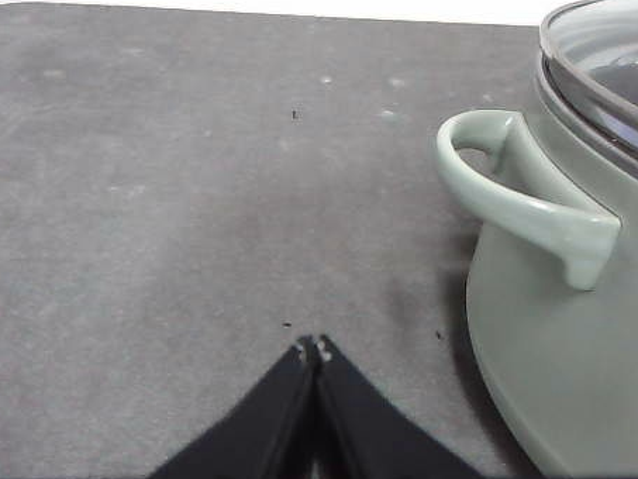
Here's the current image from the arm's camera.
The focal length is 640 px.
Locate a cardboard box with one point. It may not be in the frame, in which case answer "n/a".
n/a
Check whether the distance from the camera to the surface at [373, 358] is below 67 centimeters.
yes
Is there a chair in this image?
no
